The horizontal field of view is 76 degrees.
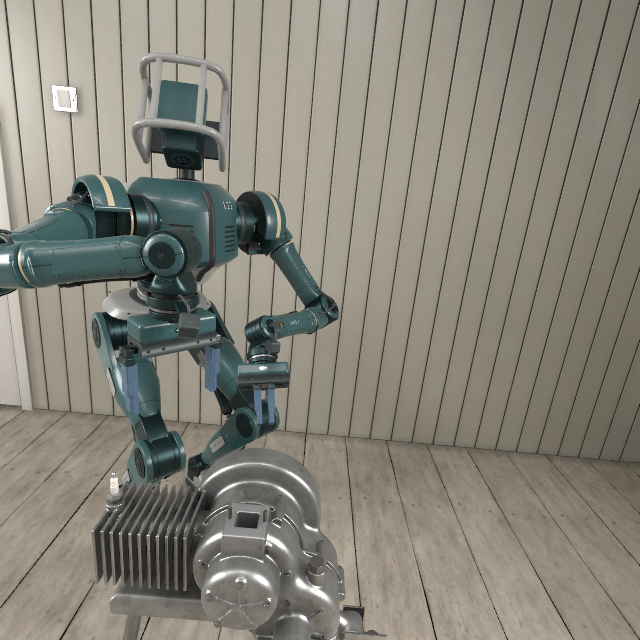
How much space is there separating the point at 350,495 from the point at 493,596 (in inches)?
21.44

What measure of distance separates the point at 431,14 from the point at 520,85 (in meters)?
0.399

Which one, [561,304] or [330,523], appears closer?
[330,523]

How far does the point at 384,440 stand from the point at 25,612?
1.362 metres

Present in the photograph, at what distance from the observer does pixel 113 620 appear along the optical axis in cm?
101.1

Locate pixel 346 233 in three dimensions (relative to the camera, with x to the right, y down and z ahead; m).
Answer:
(0.105, -0.342, 1.619)

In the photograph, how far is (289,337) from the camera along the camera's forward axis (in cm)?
174.8

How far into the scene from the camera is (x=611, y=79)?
57.29 inches

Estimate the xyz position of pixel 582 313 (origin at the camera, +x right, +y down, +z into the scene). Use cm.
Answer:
(109.5, -2.7, 170.5)

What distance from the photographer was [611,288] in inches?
65.90

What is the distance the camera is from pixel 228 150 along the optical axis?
153.5 centimetres

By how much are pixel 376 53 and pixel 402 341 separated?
1.086 meters

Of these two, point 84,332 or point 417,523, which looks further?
point 84,332

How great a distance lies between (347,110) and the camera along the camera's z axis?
1.491 m

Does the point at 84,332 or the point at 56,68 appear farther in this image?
the point at 84,332

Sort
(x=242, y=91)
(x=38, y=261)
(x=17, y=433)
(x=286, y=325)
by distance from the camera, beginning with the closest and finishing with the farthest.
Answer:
(x=38, y=261) → (x=286, y=325) → (x=242, y=91) → (x=17, y=433)

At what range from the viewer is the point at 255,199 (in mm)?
1121

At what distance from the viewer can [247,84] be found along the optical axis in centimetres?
146.9

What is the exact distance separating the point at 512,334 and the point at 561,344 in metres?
0.219

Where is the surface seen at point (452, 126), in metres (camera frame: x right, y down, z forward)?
(0.487, -0.711, 1.504)

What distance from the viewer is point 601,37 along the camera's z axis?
1419mm

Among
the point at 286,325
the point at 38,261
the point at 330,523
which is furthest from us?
the point at 330,523

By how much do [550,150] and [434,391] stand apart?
105.3cm
